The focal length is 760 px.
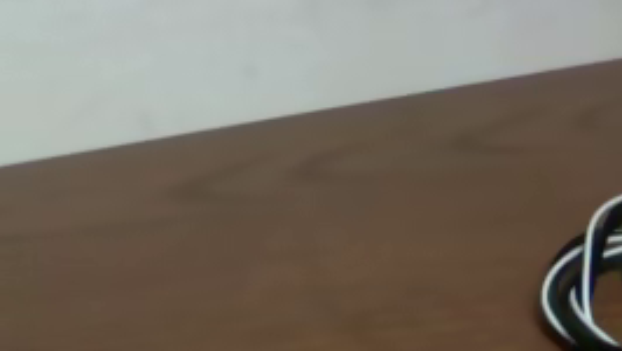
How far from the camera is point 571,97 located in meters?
0.596

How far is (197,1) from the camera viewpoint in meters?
0.578

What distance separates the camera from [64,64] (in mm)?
584

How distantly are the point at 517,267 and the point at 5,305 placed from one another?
0.293 meters

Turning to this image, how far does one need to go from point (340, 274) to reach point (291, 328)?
0.167ft

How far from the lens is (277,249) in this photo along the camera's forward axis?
1.491 feet

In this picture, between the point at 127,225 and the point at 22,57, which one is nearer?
the point at 127,225

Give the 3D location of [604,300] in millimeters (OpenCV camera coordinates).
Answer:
(146, 63, 377)

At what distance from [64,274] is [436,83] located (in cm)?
33.7

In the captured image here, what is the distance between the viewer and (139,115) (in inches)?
24.02

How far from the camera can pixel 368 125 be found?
595 mm

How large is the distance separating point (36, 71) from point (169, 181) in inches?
5.53

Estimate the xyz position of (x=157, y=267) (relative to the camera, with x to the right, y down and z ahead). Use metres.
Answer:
(-0.093, 0.056, 0.455)

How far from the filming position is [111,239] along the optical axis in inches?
19.29

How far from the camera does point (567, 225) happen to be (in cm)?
43.9

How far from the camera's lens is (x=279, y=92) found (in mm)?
619

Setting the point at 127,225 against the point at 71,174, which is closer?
the point at 127,225

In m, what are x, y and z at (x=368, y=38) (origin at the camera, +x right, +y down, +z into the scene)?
(0.045, -0.107, 0.610)

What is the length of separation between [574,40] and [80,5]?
1.294 feet

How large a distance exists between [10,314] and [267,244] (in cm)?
15.4

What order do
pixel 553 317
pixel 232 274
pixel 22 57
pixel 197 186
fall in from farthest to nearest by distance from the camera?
pixel 22 57, pixel 197 186, pixel 232 274, pixel 553 317

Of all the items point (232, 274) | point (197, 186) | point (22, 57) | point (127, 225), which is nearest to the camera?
point (232, 274)

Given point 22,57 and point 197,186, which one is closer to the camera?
point 197,186
